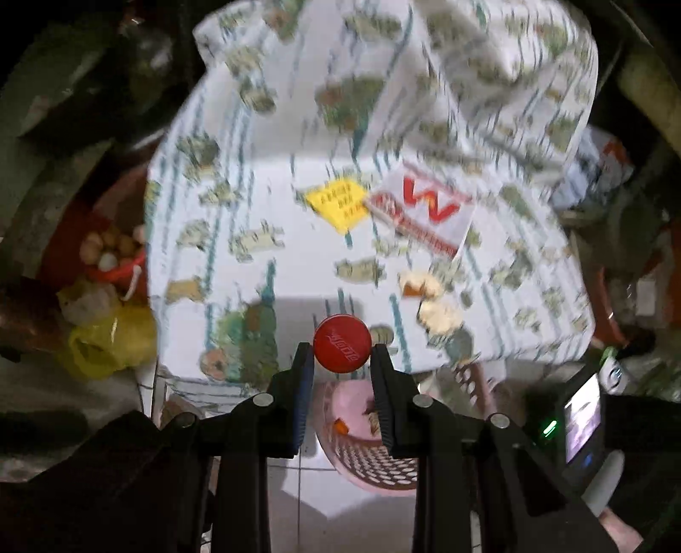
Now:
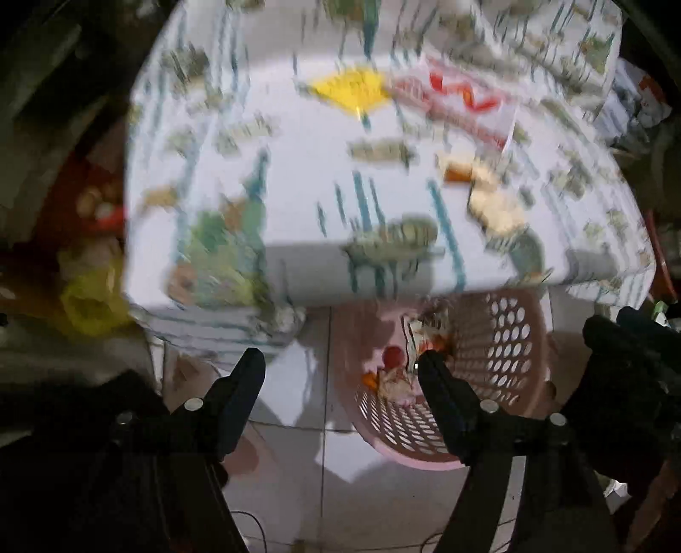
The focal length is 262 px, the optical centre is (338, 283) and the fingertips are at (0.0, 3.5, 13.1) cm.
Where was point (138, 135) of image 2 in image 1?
[156, 216]
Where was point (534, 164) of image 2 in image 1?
[478, 267]
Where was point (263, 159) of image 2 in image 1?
[271, 270]
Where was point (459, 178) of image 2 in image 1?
[414, 292]
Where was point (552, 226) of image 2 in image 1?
[485, 319]
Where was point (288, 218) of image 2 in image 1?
[293, 324]
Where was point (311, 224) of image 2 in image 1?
[309, 330]
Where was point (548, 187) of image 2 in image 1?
[488, 285]
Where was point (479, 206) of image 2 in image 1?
[426, 314]
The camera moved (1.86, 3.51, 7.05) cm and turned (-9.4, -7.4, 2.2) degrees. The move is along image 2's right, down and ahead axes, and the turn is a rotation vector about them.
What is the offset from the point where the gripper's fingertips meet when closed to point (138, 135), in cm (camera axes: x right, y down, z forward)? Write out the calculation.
Same point in image 1: (156, 216)
Lens distortion: too large to triangulate
Estimated depth ≈ 15.9 cm
Right of the camera ≈ -18.6 cm
Down from the camera ≈ -13.7 cm
Offset = (right, down, depth) - fingertips = (-18.6, -13.7, 15.9) - (0.0, 3.5, 13.1) = (-18.6, -17.2, 2.8) cm
Is that point where the fingertips would close? no
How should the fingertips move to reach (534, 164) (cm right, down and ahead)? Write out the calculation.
Same point in image 1: (478, 267)
Lens distortion: too large to triangulate
Estimated depth ≈ 15.7 cm
Right of the camera ≈ 16.5 cm
Down from the camera ≈ -10.0 cm
Offset = (right, down, depth) - fingertips = (16.5, -10.0, 15.7) - (0.0, 3.5, 13.1) = (16.5, -13.5, 2.6) cm
Is that point where the fingertips would close? no
